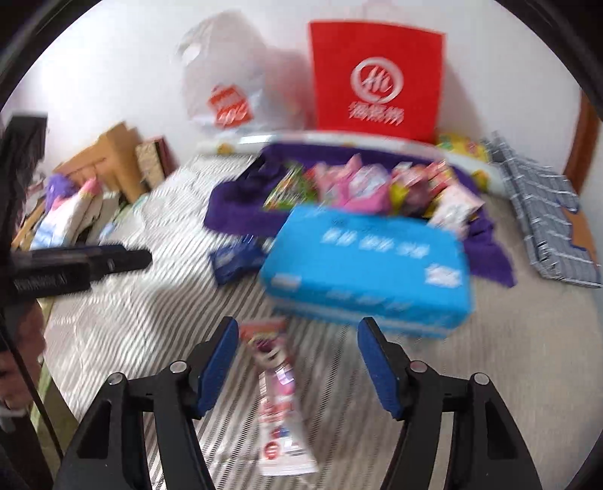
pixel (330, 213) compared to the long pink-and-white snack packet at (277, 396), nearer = the long pink-and-white snack packet at (277, 396)
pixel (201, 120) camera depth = 16.3 inches
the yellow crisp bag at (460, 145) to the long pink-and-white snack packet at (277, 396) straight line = 20.5 inches
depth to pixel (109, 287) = 9.1 inches
